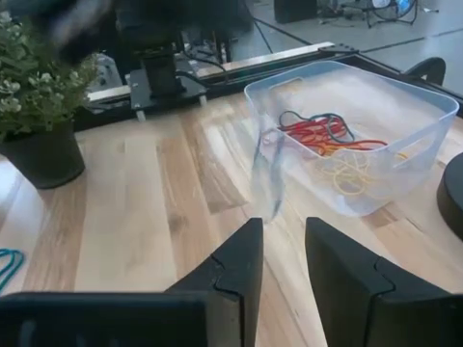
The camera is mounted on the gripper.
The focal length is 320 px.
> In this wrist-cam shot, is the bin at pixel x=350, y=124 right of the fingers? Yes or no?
Yes
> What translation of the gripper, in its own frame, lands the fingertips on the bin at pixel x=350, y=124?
Right 0.122 m, down 0.033 m, forward 0.340 m
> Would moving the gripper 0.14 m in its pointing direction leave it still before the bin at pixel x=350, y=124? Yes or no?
Yes
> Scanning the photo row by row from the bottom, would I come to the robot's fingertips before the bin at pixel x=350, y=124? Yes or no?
Yes
